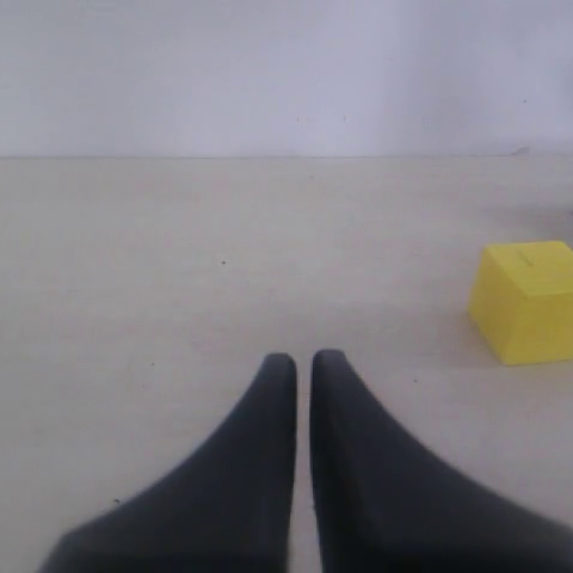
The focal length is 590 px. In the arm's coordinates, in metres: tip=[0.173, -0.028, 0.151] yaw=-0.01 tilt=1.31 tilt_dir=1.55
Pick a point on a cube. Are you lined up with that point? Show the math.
Cube: at (538, 301)
Where the gripper would land if lowered straight down: below the image
Gap right in the image ≈ 0.151 m
Gap up in the image ≈ 0.204 m
Image right, in the arm's axes = (cos(yaw), sin(yaw)) = (cos(-0.01), sin(-0.01)) = (1.000, -0.010)
Image up, in the arm's axes = (-sin(yaw), cos(yaw)) = (0.010, 1.000)
Move = gap right × image right + gap up × image up = 0.151 × (1.000, -0.010) + 0.204 × (0.010, 1.000) = (0.153, 0.202) m
New position = tip + move = (0.173, -0.028) + (0.153, 0.202) = (0.326, 0.174) m
Distance to move = √(0.153² + 0.202²) = 0.253 m
Lined up (within 0.02 m)? 0.253 ≥ 0.02, so no
